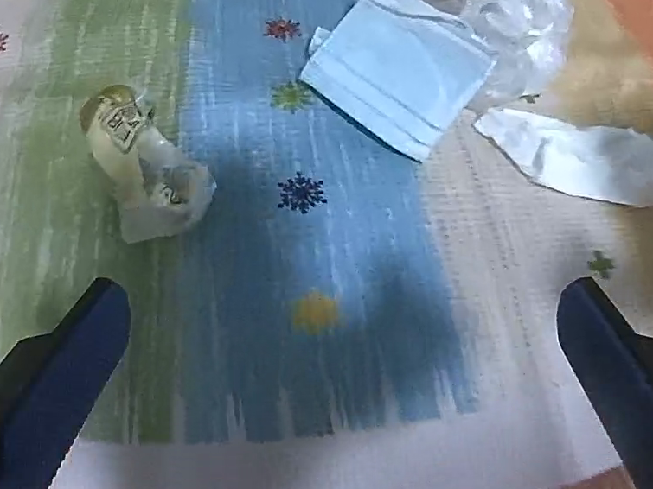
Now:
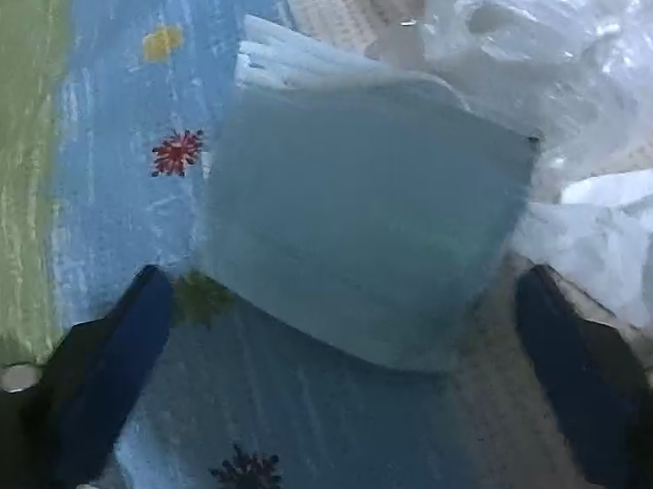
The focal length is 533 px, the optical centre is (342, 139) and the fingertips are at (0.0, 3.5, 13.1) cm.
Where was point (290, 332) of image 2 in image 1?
[347, 121]
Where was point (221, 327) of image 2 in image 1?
[300, 114]
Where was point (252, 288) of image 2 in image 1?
[332, 95]
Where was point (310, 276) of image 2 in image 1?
[371, 93]
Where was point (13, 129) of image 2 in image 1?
out of view
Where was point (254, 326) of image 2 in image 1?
[321, 118]
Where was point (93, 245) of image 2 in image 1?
[219, 56]
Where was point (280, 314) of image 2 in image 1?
[347, 109]
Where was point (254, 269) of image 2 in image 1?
[339, 85]
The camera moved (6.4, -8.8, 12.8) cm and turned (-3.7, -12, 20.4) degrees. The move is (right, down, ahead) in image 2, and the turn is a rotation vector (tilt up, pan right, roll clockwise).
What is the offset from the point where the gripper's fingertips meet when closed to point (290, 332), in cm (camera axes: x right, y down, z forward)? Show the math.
Same point in image 1: (347, 121)
Lens distortion: small
Without the rotation = (347, 121) rotated by (3.7, 12, -20.4) degrees = (445, 66)
Parallax in y = 66 - 332 = -266 px
Pixels from centre = 66 - 139 = -73 px
Depth = (focal length * move down - pixels from centre * move ahead) / parallax = (533 * (-8.8) - (-73) * 12.8) / (-266) = (-4690.4 - (-934.4)) / (-266) = -3756 / (-266) = 14.1 cm
Right of the camera: about -1.5 cm
Down from the camera: about 5.4 cm
From the fingertips = (right, down, depth) - fingertips = (-1.5, 5.4, 14.1) - (0.0, 3.5, 13.1) = (-1.5, 1.9, 1.0) cm
Between the fingers? no
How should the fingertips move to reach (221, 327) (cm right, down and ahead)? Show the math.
Same point in image 1: (300, 114)
Lens distortion: large, but it has little effect on this depth
Without the rotation = (300, 114) rotated by (3.7, 12, -20.4) degrees = (398, 76)
Parallax in y = 76 - 327 = -251 px
Pixels from centre = 76 - 139 = -63 px
Depth = (focal length * move down - pixels from centre * move ahead) / parallax = (533 * (-8.8) - (-63) * 12.8) / (-251) = (-4690.4 - (-806.4)) / (-251) = -3884 / (-251) = 15.5 cm
Right of the camera: about -3.7 cm
Down from the camera: about 5.8 cm
From the fingertips = (right, down, depth) - fingertips = (-3.7, 5.8, 15.5) - (0.0, 3.5, 13.1) = (-3.7, 2.3, 2.4) cm
Between the fingers? no
